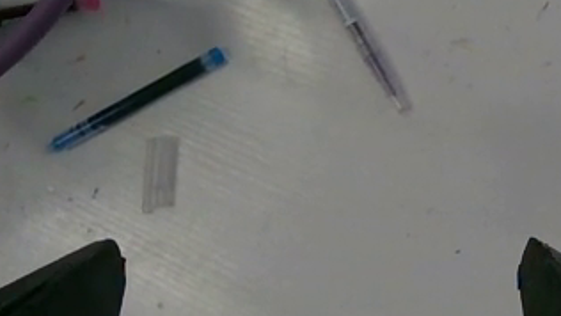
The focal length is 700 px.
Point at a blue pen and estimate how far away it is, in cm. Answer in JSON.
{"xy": [102, 121], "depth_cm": 39.8}
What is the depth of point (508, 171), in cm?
37.4
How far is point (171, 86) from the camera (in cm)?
39.5
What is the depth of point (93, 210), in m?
0.40
